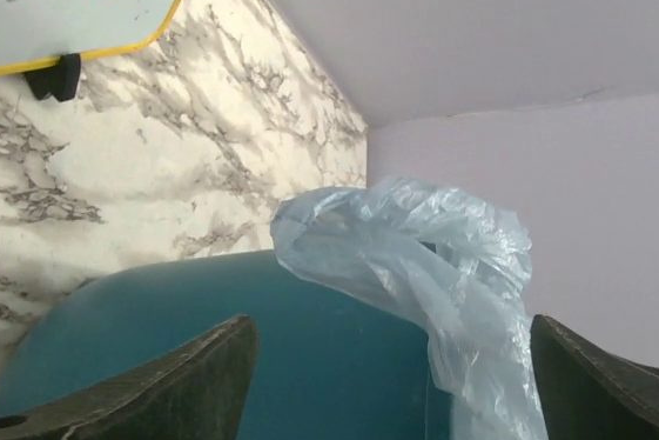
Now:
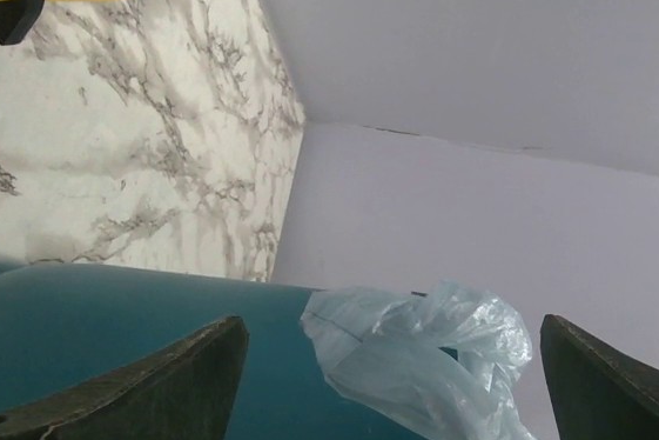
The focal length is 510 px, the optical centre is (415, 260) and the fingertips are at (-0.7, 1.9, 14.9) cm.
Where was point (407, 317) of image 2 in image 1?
[355, 204]
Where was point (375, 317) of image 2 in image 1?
[319, 204]
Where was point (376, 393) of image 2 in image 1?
[332, 272]
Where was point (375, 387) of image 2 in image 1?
[331, 267]
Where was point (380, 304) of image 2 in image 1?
[326, 194]
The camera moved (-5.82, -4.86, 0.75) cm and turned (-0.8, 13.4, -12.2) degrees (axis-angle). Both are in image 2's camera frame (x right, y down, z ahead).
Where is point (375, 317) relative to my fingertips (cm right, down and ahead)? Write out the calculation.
Same point in image 1: (319, 204)
Lens distortion: small
Without the rotation = (319, 204) rotated by (0.8, -13.4, 12.2) degrees = (204, 159)
Parallax in x = 204 - 375 = -171 px
Pixels from centre = 204 - 415 = -211 px
Depth = (focal length * move right - pixels from centre * move ahead) / parallax = (510 * (-5.82) - (-211) * 0.75) / (-171) = (-2968.2 - (-158.25)) / (-171) = -2809.95 / (-171) = 16.4 cm
Right of the camera = (x - centre x) * depth / focal length = (375 - 415) * 16.4 / 510 = -1.3 cm
Down from the camera = (y - centre y) * depth / focal length = (317 - 260) * 16.4 / 510 = 1.8 cm
From the fingertips = (right, down, depth) - fingertips = (-1.3, 1.8, 16.4) - (-0.7, 1.9, 14.9) = (-0.6, -0.1, 1.5) cm
Is that point where the fingertips would close? maybe
